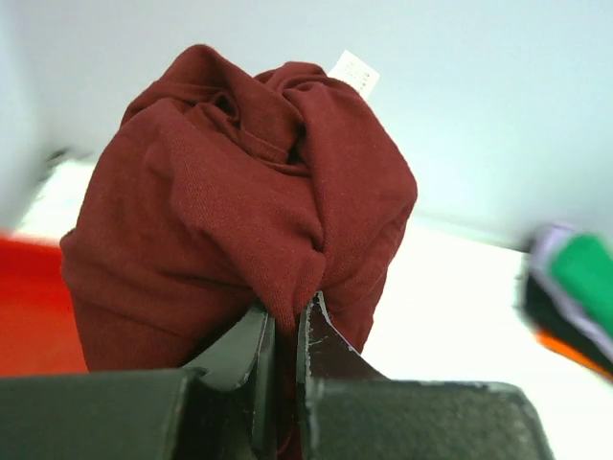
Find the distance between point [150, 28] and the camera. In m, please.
0.467
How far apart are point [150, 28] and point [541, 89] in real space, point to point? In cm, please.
54.2
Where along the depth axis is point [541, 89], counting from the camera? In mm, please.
534
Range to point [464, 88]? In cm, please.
53.3
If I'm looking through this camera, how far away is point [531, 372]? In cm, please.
59.8
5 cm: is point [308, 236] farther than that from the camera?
yep
